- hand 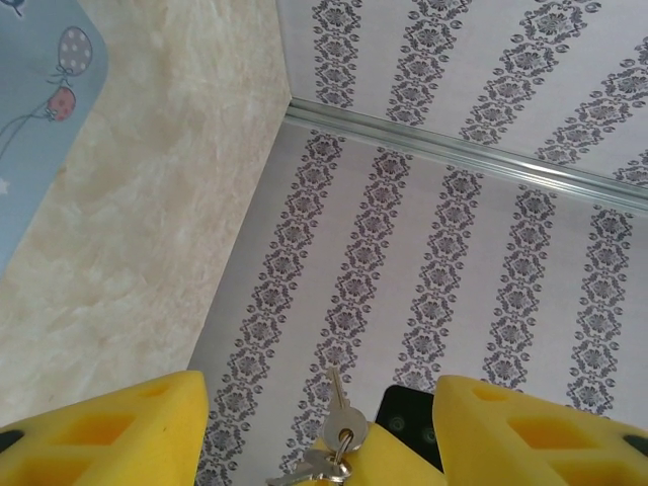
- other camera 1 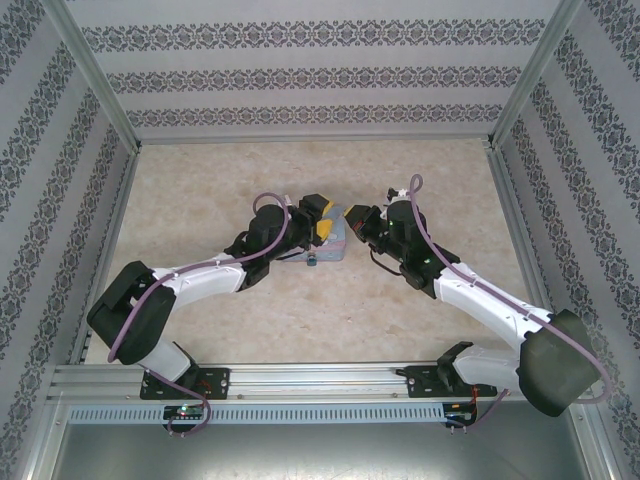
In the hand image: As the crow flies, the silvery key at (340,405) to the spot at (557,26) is 0.544 m.
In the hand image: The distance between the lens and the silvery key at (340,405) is 0.125 m.
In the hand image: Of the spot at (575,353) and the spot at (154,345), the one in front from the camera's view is the spot at (154,345).
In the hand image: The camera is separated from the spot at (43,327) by 0.273 m.
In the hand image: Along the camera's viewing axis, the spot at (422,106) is 0.677 m out.
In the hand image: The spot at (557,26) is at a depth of 0.471 m.
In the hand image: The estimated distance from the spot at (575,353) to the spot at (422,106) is 0.482 m.
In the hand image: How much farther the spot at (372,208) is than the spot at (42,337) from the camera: 0.455 m.
